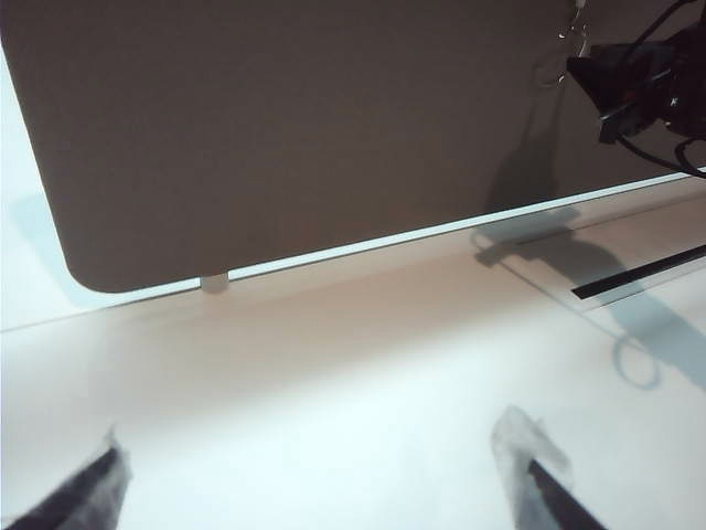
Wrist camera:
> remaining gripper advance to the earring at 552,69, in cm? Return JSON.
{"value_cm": 40.8}
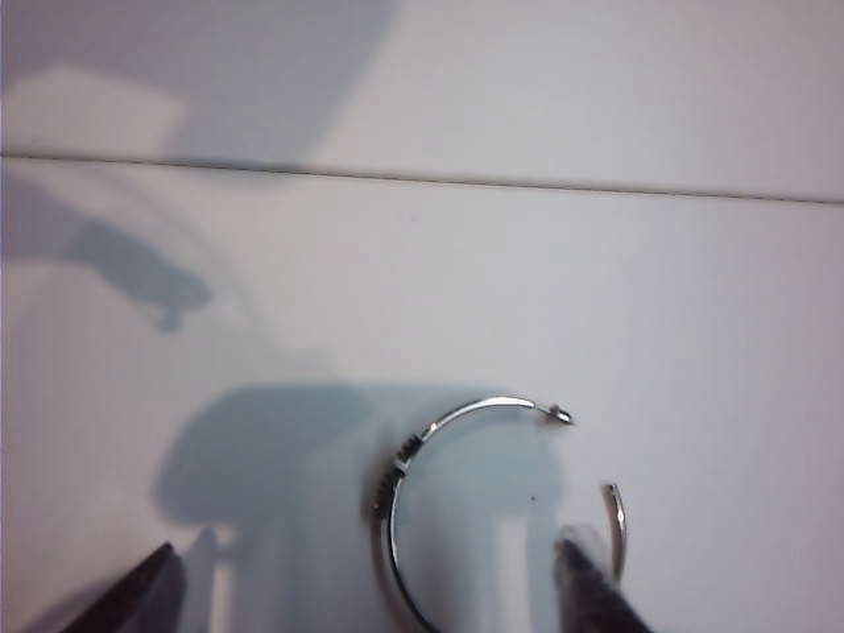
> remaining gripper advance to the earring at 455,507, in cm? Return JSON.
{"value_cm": 2.7}
